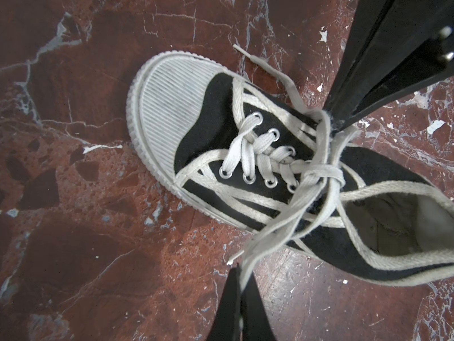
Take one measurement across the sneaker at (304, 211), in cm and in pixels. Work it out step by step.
Actual size: about 20.2 cm
Endpoints: (132, 83), (403, 285)
Size in pixels = sqrt((403 - 132)^2 + (285 - 83)^2) = 338 px
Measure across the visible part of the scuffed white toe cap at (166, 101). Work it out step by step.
Actual size: about 7.2 cm
Endpoints: (140, 157), (190, 53)
Size in pixels = sqrt((190 - 140)^2 + (157 - 53)^2) = 115 px
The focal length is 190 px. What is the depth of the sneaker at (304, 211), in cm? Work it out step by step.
Distance = focal length * actual size / size in pixels = 190 * 20.2 / 338 = 11.4 cm
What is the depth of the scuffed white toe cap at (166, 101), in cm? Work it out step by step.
Distance = focal length * actual size / size in pixels = 190 * 7.2 / 115 = 11.9 cm
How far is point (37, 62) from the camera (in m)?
0.141
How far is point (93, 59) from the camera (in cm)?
14.8
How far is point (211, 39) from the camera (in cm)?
16.8
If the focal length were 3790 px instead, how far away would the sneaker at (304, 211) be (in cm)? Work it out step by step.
Distance = focal length * actual size / size in pixels = 3790 * 20.2 / 338 = 226.5 cm
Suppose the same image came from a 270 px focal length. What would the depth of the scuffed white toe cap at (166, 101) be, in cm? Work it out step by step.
Distance = focal length * actual size / size in pixels = 270 * 7.2 / 115 = 16.9 cm
